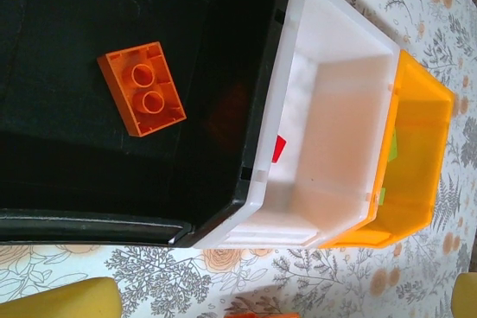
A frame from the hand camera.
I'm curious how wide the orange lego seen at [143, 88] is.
1.4 inches.
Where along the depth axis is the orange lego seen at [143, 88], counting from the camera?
7.7 inches.
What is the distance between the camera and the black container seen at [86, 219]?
6.4 inches.
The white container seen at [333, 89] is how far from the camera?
11.8 inches.
